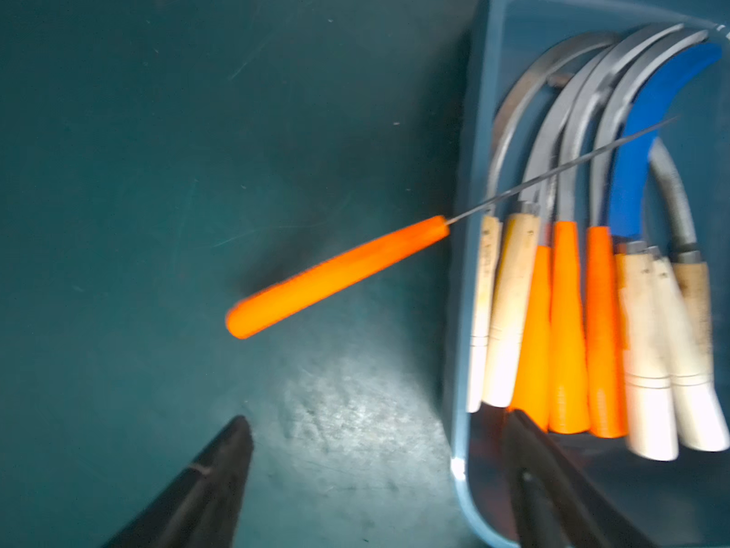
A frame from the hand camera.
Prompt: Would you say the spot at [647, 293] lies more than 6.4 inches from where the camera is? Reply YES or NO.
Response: YES

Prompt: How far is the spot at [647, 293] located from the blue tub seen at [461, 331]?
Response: 5.9 inches

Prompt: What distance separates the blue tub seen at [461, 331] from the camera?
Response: 6.3 inches

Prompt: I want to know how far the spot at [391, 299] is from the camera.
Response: 9.0 inches

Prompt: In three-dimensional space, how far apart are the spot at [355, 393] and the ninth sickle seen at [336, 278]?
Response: 4.4 inches

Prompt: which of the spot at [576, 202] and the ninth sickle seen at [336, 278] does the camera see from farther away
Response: the spot at [576, 202]

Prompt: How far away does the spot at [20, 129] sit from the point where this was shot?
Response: 8.1 inches

